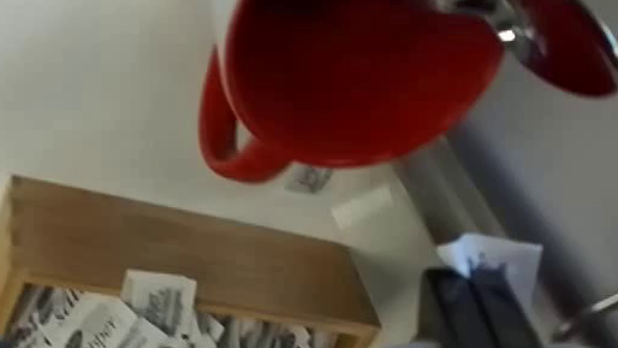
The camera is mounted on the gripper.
For this image, is the point at (443, 269) less than 26 centimetres away from the camera? (Y/N) Answer: Y
In this picture, how far from the camera is the small white sachet @ (511, 261)? Answer: Approximately 16.7 centimetres
camera to the point at (24, 248) longer than camera to the point at (363, 300)? (Y/N) Answer: N
distance from camera to the wooden box @ (186, 240)? Answer: Approximately 41.0 centimetres
Is the point at (261, 210) nearer the camera than the point at (482, 248), or is it the reverse? Answer: The point at (482, 248)
